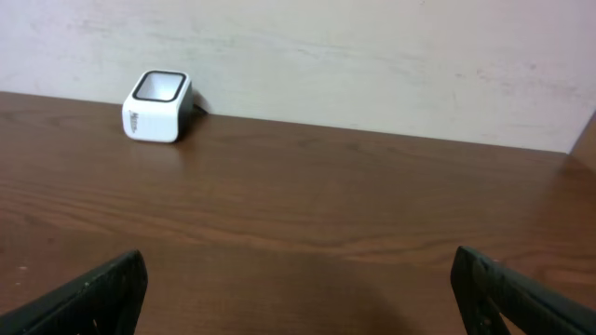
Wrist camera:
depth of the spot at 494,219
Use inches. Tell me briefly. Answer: From the viewpoint of this photo, the spot at 494,219 is 15 inches away.
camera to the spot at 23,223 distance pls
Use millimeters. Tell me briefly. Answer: Seen from the camera, the spot at 23,223 lies at a depth of 314 millimeters.
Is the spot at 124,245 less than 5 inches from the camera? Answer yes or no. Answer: No
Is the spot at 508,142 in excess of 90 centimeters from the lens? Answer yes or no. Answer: No
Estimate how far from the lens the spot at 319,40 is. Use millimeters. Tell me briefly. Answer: The spot at 319,40 is at a depth of 524 millimeters.
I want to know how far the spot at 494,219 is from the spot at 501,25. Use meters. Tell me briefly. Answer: The estimated distance from the spot at 501,25 to the spot at 494,219 is 0.33 meters.
